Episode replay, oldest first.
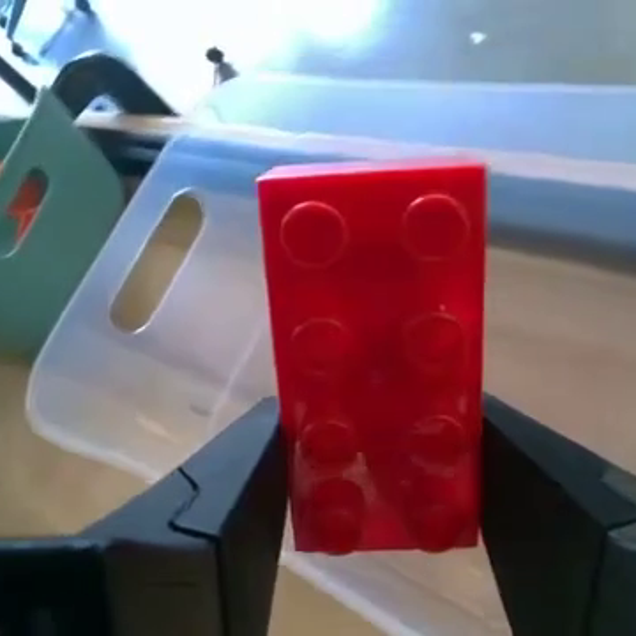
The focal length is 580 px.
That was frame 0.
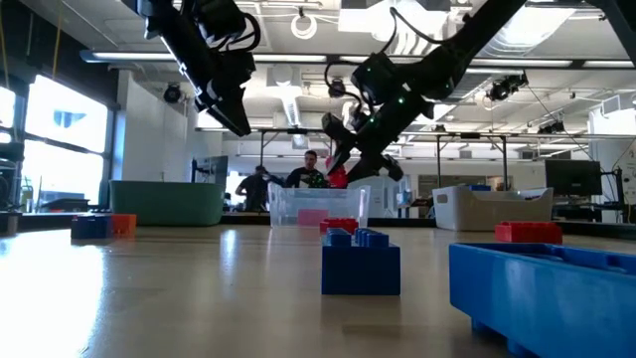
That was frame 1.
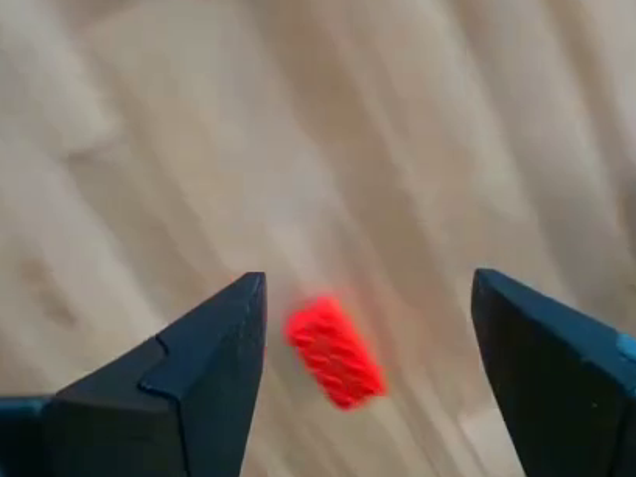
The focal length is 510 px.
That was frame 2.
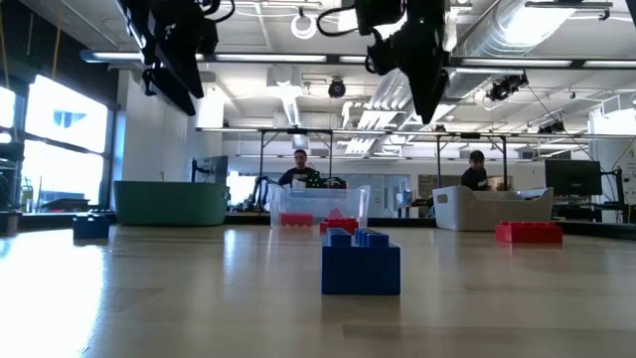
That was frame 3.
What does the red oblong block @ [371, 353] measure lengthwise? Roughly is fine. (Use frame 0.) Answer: 6 centimeters
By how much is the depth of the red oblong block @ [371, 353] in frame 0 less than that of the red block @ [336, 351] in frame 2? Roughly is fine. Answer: 20 centimeters
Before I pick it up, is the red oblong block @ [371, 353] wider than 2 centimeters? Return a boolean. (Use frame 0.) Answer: true
